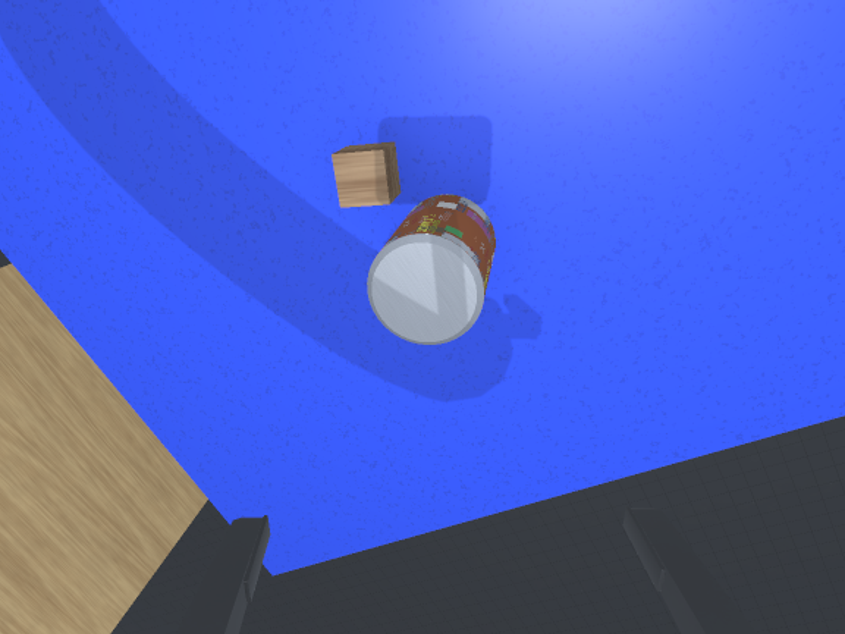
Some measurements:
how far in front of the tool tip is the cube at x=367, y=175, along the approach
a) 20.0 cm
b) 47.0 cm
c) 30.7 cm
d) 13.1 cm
c)
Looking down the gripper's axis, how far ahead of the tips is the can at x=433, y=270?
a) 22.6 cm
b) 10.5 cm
a)
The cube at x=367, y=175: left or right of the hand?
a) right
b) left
b)
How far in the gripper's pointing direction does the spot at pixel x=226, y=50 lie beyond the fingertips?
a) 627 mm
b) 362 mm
b)
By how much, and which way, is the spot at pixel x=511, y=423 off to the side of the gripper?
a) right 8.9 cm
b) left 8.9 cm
a)
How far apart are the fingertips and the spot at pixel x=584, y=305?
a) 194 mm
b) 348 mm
b)
